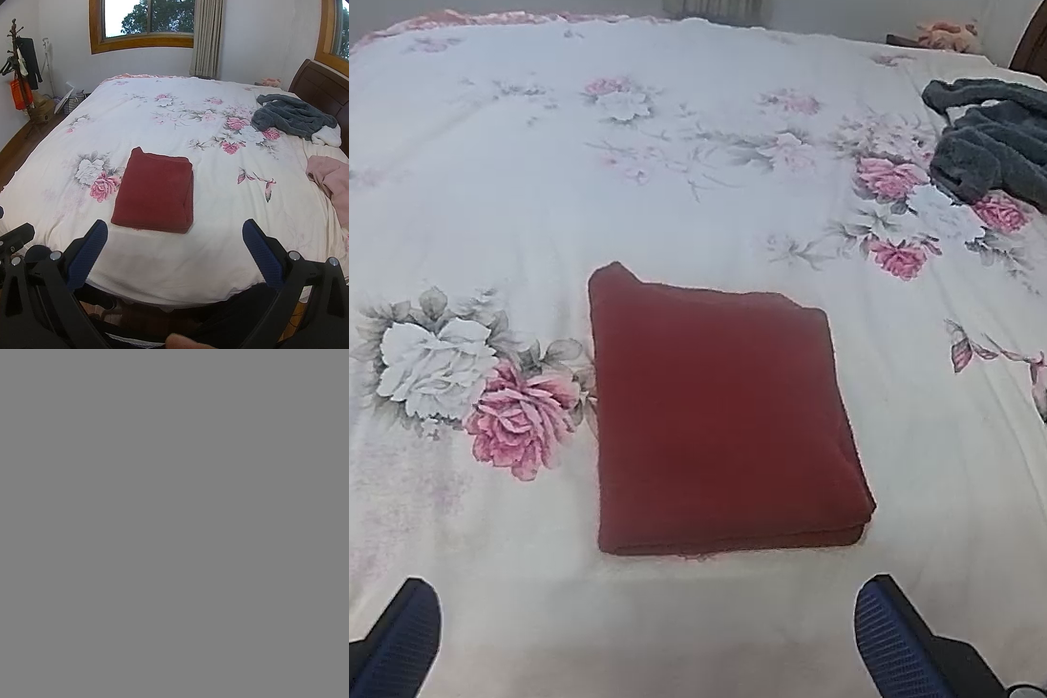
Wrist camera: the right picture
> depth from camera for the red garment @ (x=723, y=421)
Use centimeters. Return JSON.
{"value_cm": 51.3}
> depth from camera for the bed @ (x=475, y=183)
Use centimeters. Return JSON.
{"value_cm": 81.8}
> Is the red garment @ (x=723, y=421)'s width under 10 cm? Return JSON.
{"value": false}
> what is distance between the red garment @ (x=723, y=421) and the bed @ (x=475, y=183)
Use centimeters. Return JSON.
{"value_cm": 57.7}
